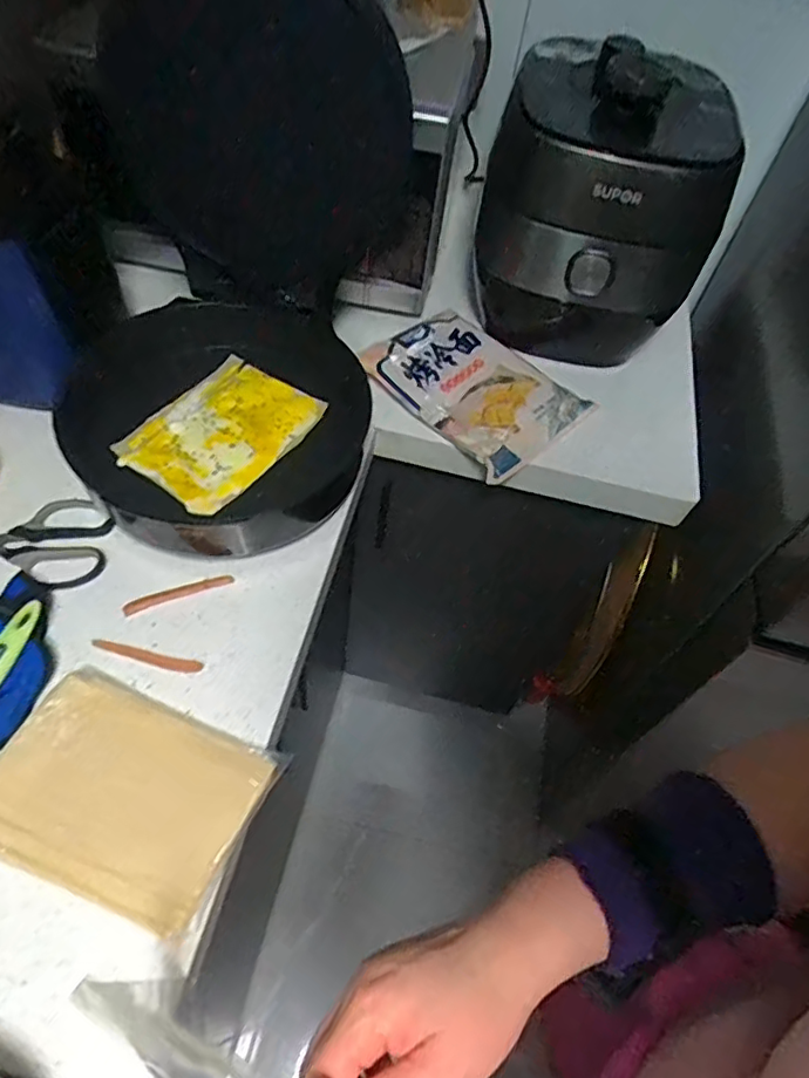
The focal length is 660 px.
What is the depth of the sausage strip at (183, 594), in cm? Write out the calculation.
Endpoints: (122, 611), (233, 576)
Actual span ~ 10.9 cm
Apparent span = sqrt((233 - 122)**2 + (611 - 576)**2) = 116 px
Distance = focal length * actual span / apparent span = 660 * 10.9 / 116 = 62.0 cm
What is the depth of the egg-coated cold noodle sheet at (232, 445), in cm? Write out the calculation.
Endpoints: (111, 451), (327, 406)
Actual span ~ 22.8 cm
Apparent span = sqrt((327 - 111)**2 + (451 - 406)**2) = 221 px
Distance = focal length * actual span / apparent span = 660 * 22.8 / 221 = 68.1 cm
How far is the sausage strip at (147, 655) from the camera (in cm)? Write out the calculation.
Endpoints: (92, 644), (202, 670)
Actual span ~ 10.0 cm
Apparent span = sqrt((202 - 92)**2 + (670 - 644)**2) = 113 px
Distance = focal length * actual span / apparent span = 660 * 10.0 / 113 = 58.4 cm
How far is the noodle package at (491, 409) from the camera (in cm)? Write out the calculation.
Endpoints: (410, 326), (546, 450)
Actual span ~ 22.7 cm
Apparent span = sqrt((546 - 410)**2 + (450 - 326)**2) = 184 px
Distance = focal length * actual span / apparent span = 660 * 22.7 / 184 = 81.4 cm
